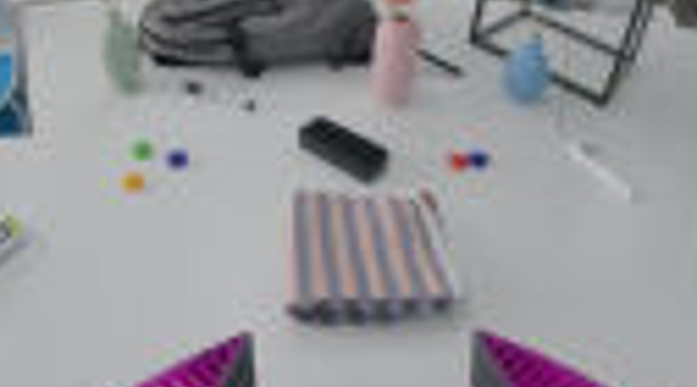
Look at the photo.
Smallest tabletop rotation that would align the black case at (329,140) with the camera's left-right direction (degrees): 36
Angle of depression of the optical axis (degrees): 43
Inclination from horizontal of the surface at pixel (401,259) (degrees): 7
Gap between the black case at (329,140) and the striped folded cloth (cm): 5.0
